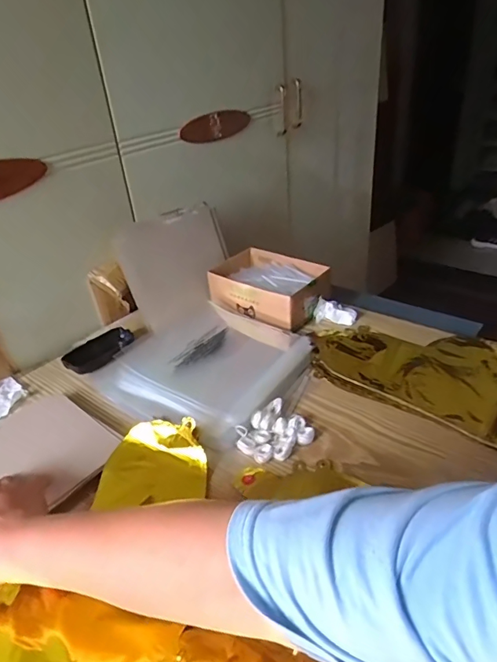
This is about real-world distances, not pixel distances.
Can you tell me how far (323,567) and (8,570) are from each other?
0.251m

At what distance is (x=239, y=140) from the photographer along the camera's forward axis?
1015 mm

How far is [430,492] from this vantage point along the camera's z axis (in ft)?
0.825

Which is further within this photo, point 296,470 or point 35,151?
point 35,151

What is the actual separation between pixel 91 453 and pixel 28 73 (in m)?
0.629

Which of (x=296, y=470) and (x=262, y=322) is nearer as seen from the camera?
(x=296, y=470)

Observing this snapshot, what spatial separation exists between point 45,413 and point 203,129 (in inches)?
23.43

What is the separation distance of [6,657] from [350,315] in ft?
1.998

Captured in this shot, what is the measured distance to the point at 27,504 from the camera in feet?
1.350

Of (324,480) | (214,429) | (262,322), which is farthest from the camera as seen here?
(262,322)

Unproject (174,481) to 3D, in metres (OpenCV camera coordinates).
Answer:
(-0.080, 0.163, 0.483)

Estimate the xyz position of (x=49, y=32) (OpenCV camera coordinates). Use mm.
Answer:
(-302, -454, 680)

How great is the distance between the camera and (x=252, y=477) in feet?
1.610

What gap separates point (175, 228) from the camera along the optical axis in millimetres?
778

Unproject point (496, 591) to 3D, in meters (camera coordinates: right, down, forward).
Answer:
(0.107, 0.113, 0.194)

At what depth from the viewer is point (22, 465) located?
507 millimetres

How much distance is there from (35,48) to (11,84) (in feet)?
0.267

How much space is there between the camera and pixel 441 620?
207mm

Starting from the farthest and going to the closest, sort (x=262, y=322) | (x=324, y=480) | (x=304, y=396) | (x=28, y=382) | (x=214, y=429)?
(x=262, y=322)
(x=28, y=382)
(x=304, y=396)
(x=214, y=429)
(x=324, y=480)

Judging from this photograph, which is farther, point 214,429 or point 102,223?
point 102,223

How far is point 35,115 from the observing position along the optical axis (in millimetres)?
772

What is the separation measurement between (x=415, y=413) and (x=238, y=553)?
0.371 meters

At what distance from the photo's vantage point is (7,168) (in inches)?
23.35
